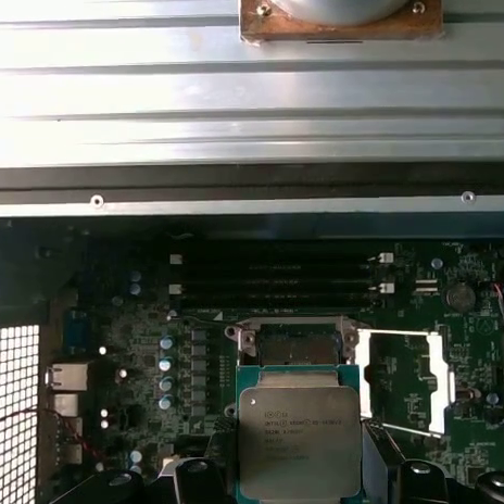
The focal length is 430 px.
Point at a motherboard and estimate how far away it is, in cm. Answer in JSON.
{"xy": [164, 314], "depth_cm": 31.1}
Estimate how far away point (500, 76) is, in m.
0.335
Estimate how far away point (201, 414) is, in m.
0.299
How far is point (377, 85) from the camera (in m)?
0.336
